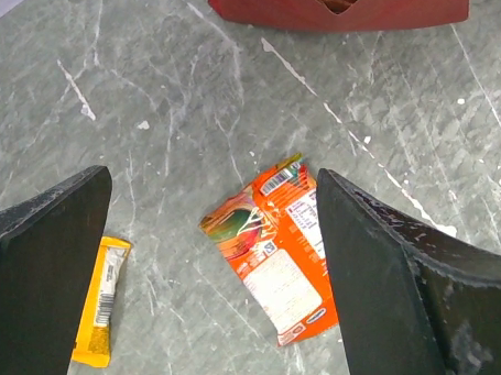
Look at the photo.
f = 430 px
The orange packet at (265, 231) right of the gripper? yes
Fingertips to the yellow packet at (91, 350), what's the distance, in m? ~0.385 m
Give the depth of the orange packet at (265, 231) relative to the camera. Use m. ~0.433 m
